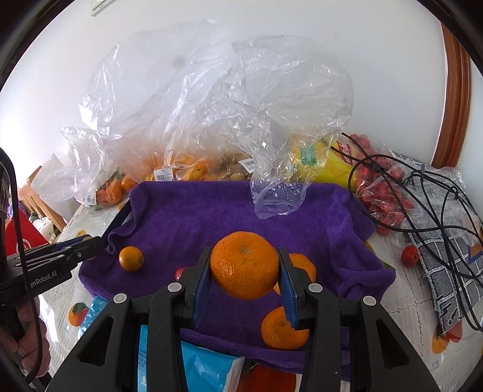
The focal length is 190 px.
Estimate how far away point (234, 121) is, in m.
0.20
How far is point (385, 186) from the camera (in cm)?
20.5
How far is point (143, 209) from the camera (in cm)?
27.8
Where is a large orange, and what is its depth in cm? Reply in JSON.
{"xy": [244, 263], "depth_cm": 9.3}
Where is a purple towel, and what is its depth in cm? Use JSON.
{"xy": [180, 218], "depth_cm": 26.9}
